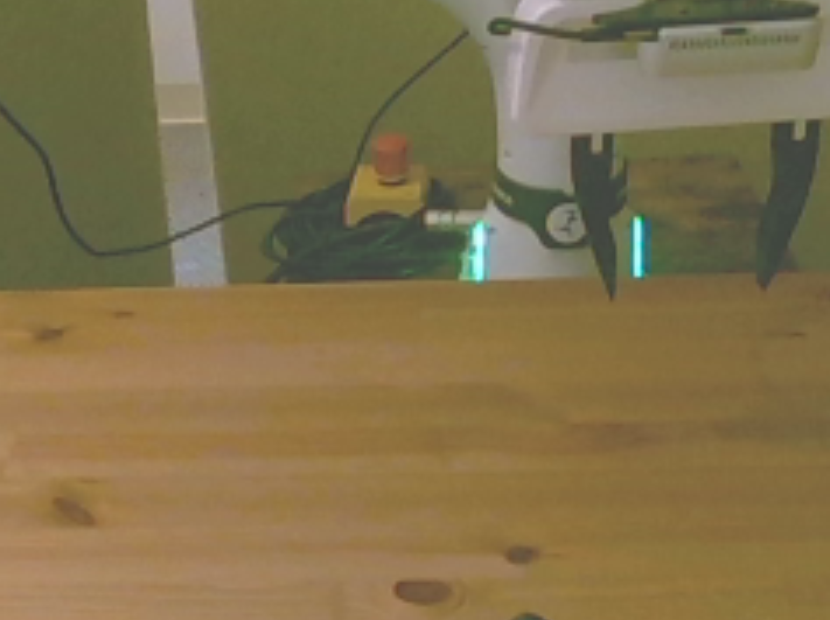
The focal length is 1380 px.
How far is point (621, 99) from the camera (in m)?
0.71
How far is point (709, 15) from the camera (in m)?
0.68
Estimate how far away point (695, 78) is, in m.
0.71
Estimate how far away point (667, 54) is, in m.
0.70
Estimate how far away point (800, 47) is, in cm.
70.2
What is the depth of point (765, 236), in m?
0.76
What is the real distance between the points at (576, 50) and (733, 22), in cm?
8.0
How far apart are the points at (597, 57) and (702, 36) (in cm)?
5.4
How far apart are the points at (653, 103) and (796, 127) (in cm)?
8.0
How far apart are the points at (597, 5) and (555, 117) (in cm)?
6.2
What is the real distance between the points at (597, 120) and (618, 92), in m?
0.02
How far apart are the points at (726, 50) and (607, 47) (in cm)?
6.0
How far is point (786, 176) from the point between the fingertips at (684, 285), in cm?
8.2
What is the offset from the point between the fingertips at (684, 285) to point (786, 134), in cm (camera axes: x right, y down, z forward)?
4.1, -7.6, -5.1
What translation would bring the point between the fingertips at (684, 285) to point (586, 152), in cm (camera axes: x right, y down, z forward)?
-6.3, -6.7, -4.7
